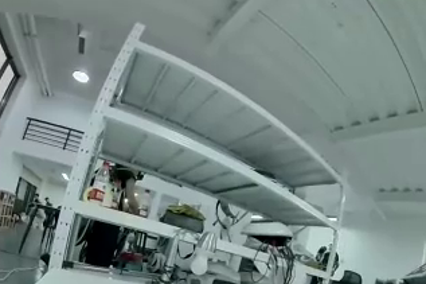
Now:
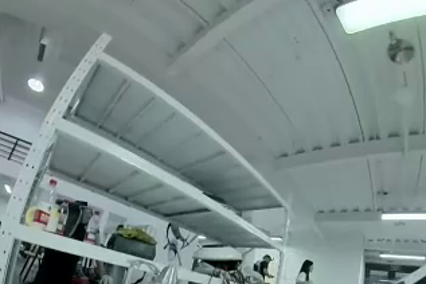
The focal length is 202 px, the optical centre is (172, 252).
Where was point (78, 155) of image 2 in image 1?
[127, 138]
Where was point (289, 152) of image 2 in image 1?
[344, 124]
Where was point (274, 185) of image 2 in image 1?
[328, 159]
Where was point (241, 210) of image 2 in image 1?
[294, 186]
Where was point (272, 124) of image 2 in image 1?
[322, 94]
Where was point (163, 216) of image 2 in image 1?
[212, 192]
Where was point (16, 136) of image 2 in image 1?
[68, 127]
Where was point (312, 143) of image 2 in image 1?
[367, 114]
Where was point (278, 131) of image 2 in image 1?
[330, 101]
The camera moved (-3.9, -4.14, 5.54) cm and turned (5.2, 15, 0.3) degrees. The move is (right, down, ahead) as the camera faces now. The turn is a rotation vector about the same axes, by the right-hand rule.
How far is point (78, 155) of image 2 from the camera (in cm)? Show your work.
Same point in image 1: (127, 138)
Lens distortion: too large to triangulate
Estimated depth: about 87.1 cm
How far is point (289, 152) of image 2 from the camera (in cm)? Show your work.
Same point in image 1: (344, 124)
Lens distortion: too large to triangulate
Estimated depth: about 239.7 cm
